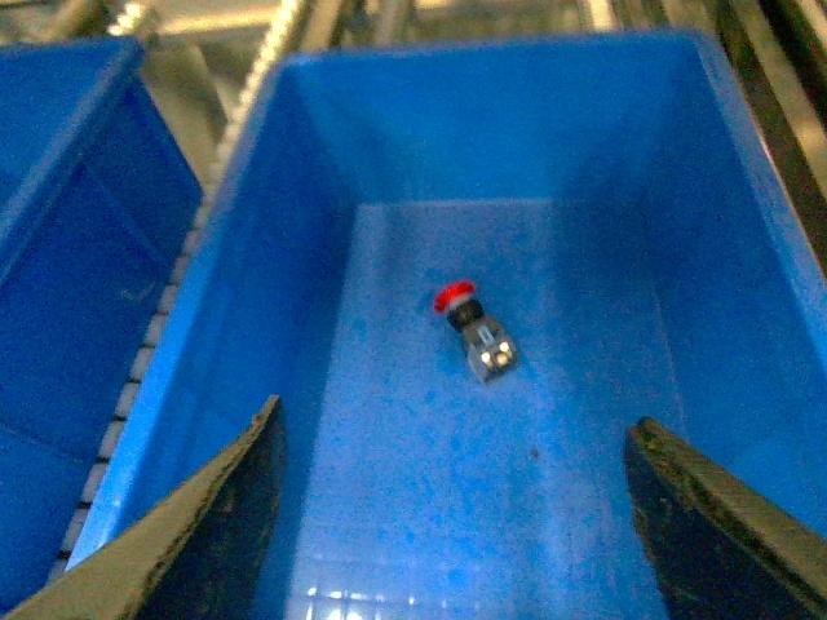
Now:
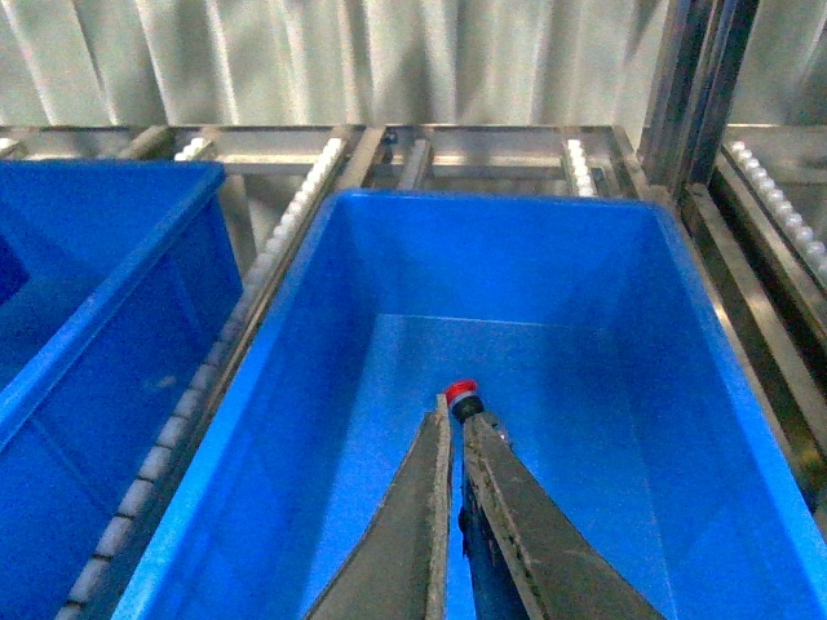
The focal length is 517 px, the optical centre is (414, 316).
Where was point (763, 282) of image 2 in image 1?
[821, 114]
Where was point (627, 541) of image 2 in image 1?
hidden
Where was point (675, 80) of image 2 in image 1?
out of view
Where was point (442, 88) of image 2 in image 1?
out of view
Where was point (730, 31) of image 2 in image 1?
out of view
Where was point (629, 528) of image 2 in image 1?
hidden
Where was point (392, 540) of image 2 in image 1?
on the gripper
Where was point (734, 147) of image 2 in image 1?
out of view
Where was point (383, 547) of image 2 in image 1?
on the gripper
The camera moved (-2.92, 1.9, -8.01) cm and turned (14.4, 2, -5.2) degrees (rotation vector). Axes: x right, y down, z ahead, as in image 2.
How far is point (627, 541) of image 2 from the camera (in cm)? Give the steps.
Match in image 1: hidden, so can't triangulate
Depth by eye ≈ 41.3 cm
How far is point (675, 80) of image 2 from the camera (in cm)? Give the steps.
Match in image 1: out of view, so can't triangulate
Depth by eye ≈ 82.9 cm
